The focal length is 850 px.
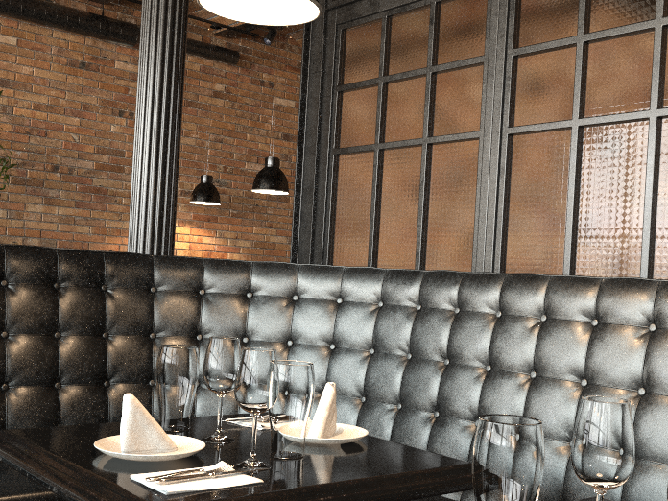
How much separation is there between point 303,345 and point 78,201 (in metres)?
5.06

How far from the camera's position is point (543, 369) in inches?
96.9

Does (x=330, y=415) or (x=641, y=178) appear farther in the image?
(x=641, y=178)

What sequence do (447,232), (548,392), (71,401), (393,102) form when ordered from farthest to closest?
(393,102) → (447,232) → (71,401) → (548,392)

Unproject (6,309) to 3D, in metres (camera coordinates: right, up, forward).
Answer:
(-1.09, -0.20, 2.91)

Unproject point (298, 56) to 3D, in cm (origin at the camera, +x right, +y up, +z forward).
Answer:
(-37, 206, 916)

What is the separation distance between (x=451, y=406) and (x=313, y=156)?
1.89m

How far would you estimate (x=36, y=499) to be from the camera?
243 cm

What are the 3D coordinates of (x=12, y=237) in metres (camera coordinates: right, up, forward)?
(-2.70, 0.10, 7.34)

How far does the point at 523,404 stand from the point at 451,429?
0.28 meters

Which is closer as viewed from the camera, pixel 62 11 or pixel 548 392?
pixel 548 392

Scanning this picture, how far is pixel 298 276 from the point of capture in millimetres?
3262

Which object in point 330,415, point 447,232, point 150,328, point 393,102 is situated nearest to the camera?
point 330,415

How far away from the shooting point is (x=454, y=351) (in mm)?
2748

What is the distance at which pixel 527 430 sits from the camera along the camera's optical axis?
3.89ft

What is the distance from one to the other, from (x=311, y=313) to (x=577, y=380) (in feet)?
3.73

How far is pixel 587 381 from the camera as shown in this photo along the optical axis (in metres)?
2.35

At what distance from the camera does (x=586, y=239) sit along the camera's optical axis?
2960 millimetres

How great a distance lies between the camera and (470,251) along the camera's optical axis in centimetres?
339

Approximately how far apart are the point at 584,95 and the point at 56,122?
566 cm

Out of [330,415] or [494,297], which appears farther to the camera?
[494,297]

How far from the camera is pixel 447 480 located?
1801mm

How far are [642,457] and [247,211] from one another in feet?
22.7
